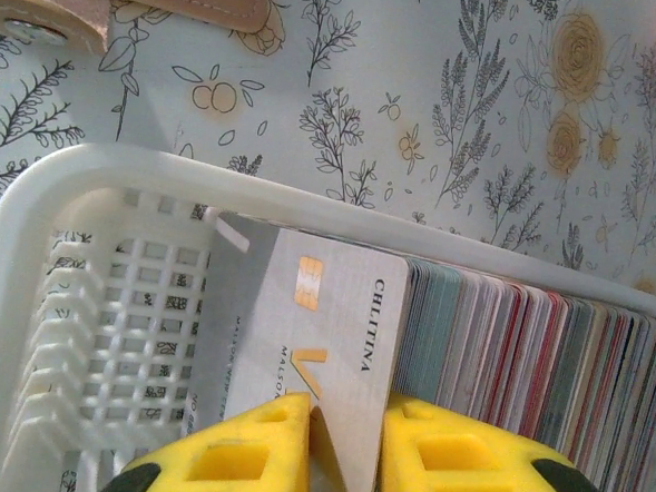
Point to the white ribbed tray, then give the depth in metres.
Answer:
(114, 165), 0.086 metres

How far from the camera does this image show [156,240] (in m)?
0.13

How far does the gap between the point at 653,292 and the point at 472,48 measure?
22.1cm

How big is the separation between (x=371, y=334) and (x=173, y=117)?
90mm

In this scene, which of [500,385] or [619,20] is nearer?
[500,385]

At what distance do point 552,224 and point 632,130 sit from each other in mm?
79

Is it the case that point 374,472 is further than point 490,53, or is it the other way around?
point 490,53

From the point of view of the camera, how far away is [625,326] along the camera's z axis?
0.16 metres

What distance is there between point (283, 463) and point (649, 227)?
0.964 feet

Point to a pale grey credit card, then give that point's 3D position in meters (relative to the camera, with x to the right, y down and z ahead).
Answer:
(314, 316), at (-0.003, 0.015, 0.092)

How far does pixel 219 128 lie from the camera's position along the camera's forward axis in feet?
0.44

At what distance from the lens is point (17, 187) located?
80mm

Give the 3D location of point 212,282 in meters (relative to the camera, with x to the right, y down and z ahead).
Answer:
(-0.036, 0.011, 0.135)

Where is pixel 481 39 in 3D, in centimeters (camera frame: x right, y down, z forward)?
(6.3, -8.5, 17.7)

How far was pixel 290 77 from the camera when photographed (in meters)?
0.14

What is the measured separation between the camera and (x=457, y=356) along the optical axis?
12.0 centimetres

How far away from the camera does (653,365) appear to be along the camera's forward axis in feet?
0.59

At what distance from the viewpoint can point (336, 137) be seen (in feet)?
0.51

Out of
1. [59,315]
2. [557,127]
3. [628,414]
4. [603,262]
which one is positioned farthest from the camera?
[603,262]
